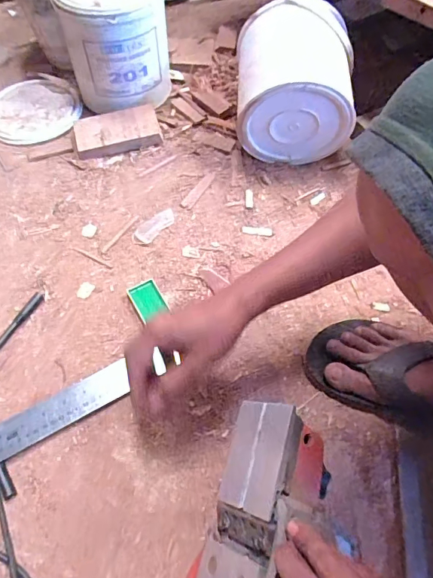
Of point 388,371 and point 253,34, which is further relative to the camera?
point 253,34

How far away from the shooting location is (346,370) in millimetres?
527

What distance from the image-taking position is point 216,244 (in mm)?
657

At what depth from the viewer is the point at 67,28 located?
0.658 m

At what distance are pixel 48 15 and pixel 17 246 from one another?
1.500 feet

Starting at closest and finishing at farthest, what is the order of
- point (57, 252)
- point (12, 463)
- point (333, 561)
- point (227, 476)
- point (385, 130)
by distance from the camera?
point (385, 130), point (333, 561), point (227, 476), point (12, 463), point (57, 252)

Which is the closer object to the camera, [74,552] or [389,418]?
[74,552]

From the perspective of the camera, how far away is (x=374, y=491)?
1.627ft

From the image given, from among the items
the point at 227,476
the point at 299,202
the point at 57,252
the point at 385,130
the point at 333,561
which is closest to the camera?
the point at 385,130

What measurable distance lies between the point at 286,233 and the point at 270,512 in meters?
0.413

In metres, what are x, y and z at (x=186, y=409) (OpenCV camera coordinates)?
(-0.036, 0.142, 0.529)

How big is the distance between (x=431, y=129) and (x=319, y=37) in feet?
2.013

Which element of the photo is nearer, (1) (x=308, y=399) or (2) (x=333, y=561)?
(2) (x=333, y=561)

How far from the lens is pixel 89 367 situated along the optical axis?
1.817 ft

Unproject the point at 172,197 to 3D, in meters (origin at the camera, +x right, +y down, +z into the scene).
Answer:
(-0.073, -0.150, 0.703)

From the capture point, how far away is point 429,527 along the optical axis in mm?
480

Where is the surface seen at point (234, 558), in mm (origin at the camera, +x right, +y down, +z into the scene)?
(14, 212, 364)

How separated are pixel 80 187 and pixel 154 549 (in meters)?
0.524

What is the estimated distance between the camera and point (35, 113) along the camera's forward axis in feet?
2.567

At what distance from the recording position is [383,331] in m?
0.551

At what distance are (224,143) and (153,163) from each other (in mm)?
131

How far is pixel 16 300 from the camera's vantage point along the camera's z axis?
1.962 feet

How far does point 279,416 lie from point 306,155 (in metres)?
0.483
